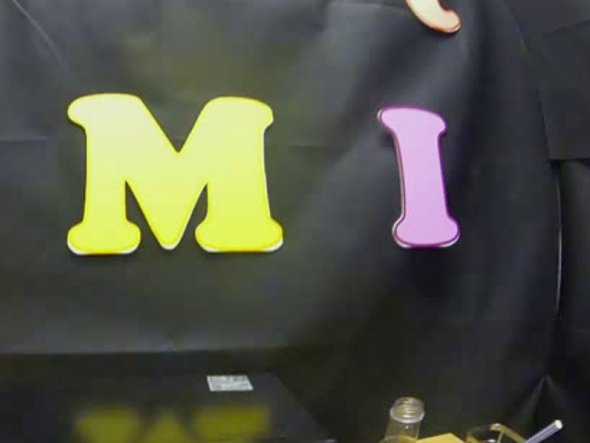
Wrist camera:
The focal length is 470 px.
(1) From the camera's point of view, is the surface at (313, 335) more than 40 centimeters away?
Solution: Yes.
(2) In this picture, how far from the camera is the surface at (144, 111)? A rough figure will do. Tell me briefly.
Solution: Close to 68 centimeters.
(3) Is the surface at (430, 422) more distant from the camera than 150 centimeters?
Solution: No.
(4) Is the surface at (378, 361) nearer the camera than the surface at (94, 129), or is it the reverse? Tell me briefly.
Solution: Looks like the surface at (94, 129).
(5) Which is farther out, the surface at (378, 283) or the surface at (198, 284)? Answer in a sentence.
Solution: The surface at (378, 283) is further.
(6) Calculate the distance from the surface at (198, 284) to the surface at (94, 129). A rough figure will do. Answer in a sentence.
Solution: The distance is about 31 centimeters.
